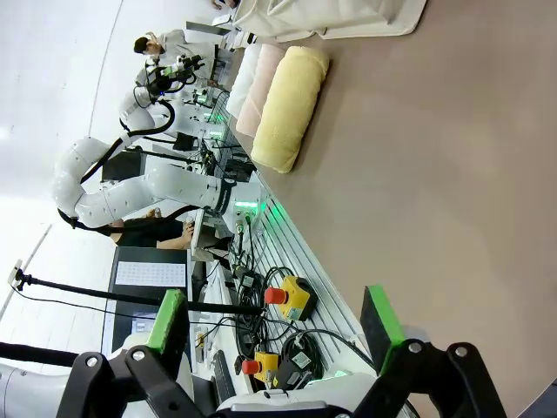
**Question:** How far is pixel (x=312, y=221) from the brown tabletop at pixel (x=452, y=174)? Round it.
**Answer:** 10 inches.

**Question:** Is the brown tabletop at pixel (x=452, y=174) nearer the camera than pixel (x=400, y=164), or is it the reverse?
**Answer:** The brown tabletop at pixel (x=452, y=174).

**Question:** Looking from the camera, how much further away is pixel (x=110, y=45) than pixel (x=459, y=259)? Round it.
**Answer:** 136 inches.

